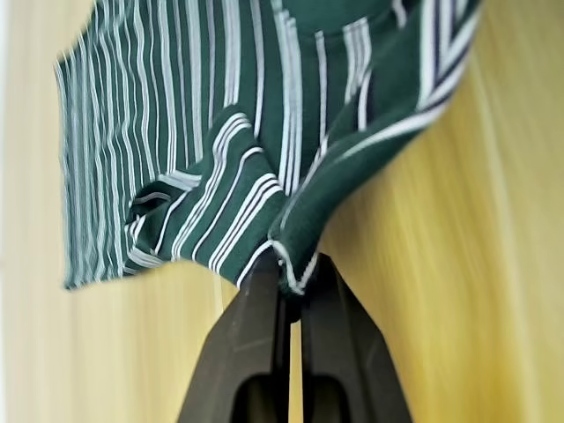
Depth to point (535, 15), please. About 8.5 centimetres from the camera.
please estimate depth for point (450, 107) Looks like 9.9 centimetres.
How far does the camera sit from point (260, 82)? I'd estimate 13.7 centimetres.
